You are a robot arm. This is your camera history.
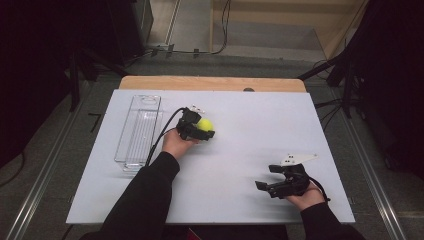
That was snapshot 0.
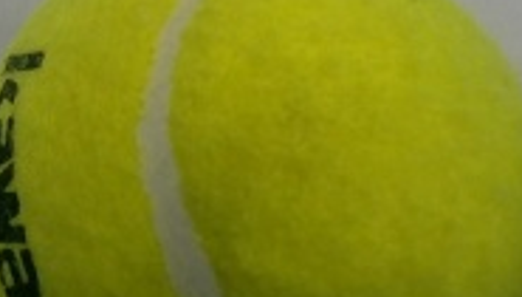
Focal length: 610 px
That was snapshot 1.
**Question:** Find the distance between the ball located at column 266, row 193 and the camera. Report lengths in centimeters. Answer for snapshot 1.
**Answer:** 4.1 cm.

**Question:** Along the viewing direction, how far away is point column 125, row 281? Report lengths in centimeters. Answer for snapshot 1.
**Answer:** 4.2 cm.

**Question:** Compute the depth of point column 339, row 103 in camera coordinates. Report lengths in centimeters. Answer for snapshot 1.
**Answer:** 4.3 cm.

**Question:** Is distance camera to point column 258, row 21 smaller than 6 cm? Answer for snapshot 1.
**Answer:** Yes.

